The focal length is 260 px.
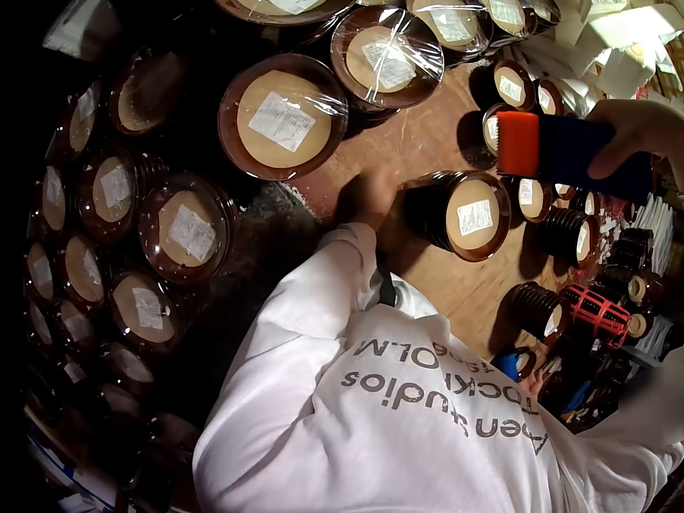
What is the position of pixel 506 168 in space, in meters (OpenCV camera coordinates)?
(0.137, -0.077, 0.182)

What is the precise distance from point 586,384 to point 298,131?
4.800 ft

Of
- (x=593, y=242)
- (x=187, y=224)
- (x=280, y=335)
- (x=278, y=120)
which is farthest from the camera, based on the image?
(x=593, y=242)

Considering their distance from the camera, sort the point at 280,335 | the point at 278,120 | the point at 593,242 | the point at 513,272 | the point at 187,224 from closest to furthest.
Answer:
1. the point at 280,335
2. the point at 278,120
3. the point at 187,224
4. the point at 593,242
5. the point at 513,272

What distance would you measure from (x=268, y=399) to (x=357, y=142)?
0.479 metres

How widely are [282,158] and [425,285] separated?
46.9cm

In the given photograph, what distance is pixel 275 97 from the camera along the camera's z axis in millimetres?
260

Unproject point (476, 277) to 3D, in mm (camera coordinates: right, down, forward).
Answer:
(362, 56, 643)

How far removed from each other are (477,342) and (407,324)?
62.0 centimetres

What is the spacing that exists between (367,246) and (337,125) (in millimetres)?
177

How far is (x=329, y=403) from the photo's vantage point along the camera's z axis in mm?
179

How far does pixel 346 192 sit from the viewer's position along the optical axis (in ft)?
1.666

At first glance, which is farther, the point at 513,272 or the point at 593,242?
the point at 513,272

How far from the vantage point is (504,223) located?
39.0 cm

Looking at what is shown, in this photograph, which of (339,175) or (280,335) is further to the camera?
(339,175)

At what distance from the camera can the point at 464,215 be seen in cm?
40.3

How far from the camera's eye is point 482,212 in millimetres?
406

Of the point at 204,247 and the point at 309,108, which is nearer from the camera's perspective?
the point at 309,108

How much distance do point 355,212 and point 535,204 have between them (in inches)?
19.84

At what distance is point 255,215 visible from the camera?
1.572ft

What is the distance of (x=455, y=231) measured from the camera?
15.72 inches

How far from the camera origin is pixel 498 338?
2.368 feet

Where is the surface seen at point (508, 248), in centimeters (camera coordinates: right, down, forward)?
(47.5, -2.4, 64.6)
